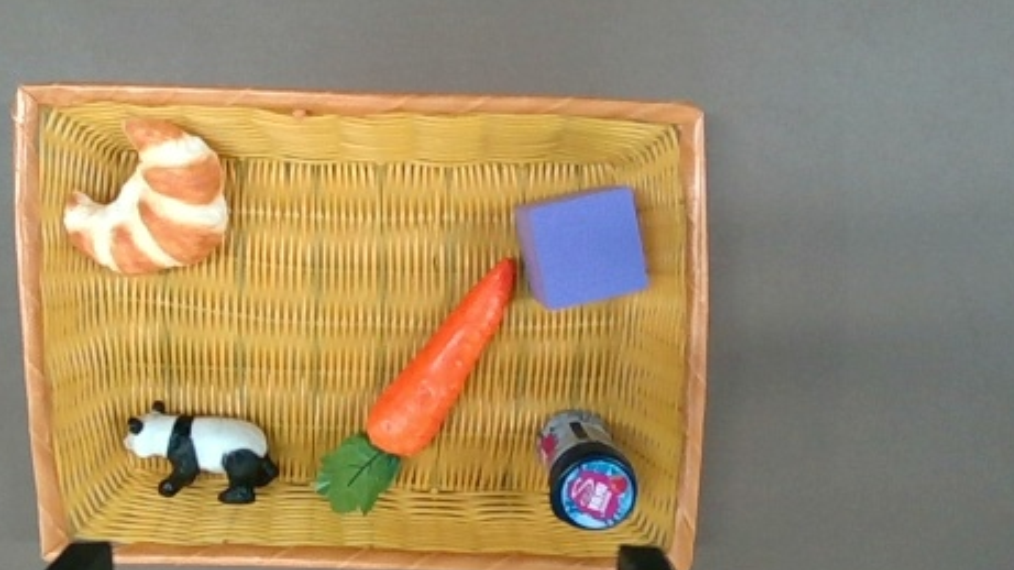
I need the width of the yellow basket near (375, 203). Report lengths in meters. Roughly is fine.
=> 0.28m
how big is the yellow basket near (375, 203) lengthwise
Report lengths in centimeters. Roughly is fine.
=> 40cm
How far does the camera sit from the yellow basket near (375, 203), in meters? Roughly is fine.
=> 0.55m
